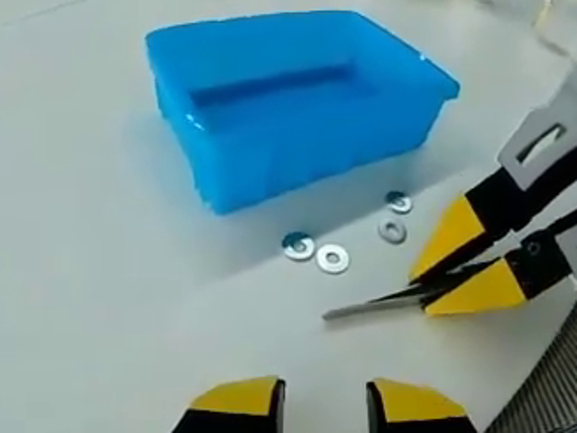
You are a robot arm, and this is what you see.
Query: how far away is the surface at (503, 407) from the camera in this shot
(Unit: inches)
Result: 5.5 inches
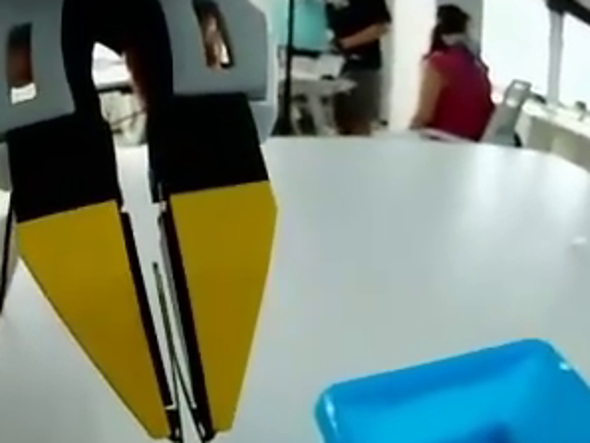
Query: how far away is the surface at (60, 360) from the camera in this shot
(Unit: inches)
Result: 7.7 inches
